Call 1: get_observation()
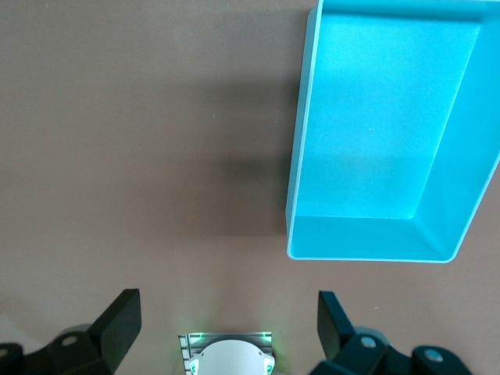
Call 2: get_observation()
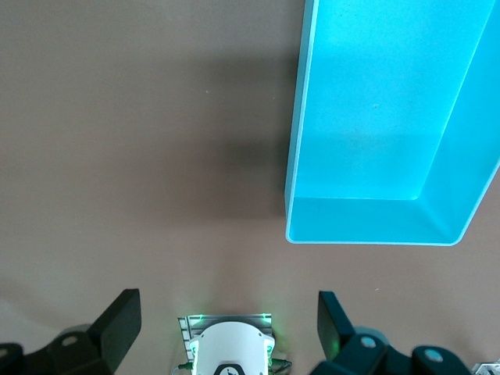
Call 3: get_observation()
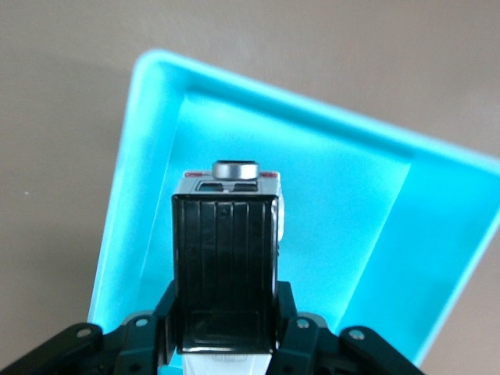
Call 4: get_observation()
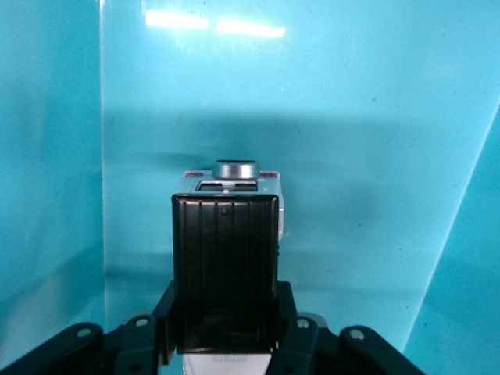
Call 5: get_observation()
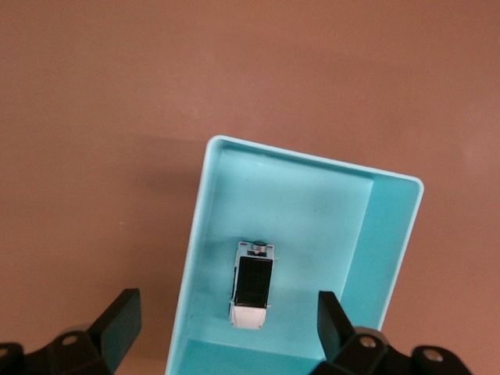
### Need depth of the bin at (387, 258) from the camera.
Close to 36.6 cm.

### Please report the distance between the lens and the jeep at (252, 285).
Maybe 39.3 cm.

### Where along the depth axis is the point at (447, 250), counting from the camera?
Roughly 45.5 cm.

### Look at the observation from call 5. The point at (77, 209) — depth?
I'd say 41.6 cm.

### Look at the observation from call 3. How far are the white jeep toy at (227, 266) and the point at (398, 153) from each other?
My estimate is 21.8 cm.

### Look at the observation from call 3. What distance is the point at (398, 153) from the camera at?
That's 27.6 cm.

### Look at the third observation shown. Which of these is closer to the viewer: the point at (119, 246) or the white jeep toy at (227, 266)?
The white jeep toy at (227, 266), by the look of it.

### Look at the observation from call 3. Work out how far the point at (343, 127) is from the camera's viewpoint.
The camera is 25.5 cm from the point at (343, 127).

